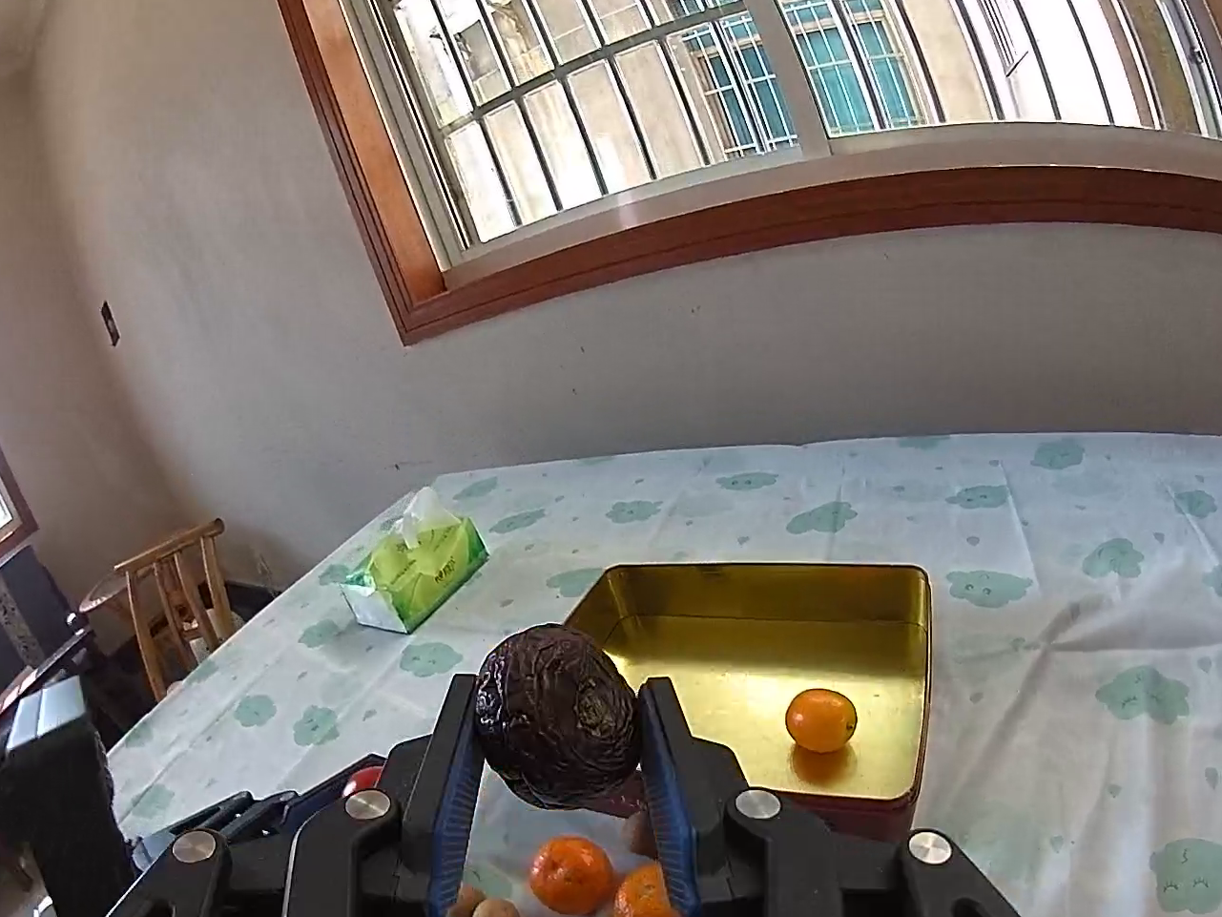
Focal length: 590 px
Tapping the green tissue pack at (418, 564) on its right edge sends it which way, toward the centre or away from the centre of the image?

away from the centre

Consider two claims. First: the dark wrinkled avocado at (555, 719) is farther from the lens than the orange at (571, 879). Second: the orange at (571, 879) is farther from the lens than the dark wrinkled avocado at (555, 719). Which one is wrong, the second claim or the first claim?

the first claim

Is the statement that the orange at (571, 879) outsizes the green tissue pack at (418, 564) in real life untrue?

yes

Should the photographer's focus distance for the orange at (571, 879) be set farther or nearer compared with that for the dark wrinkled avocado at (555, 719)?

farther

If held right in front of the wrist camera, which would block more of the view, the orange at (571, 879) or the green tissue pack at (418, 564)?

the green tissue pack

